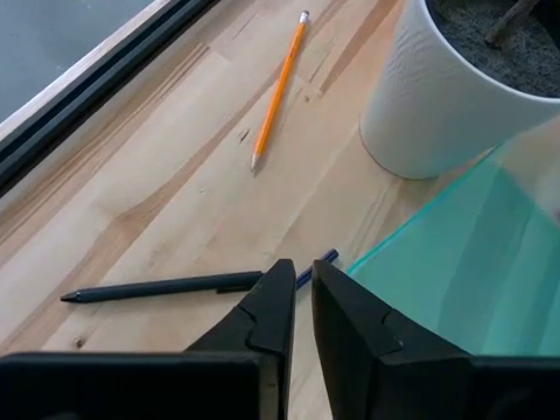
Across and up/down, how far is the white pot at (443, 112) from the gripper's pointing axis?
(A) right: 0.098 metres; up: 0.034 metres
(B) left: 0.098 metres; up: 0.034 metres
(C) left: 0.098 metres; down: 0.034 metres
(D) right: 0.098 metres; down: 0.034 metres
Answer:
A
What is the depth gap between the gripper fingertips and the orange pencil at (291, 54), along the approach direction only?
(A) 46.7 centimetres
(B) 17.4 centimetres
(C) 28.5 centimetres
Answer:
C
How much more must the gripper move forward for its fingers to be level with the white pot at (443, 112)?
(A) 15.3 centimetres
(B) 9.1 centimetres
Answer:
A
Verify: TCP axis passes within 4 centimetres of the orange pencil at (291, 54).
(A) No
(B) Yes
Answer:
A
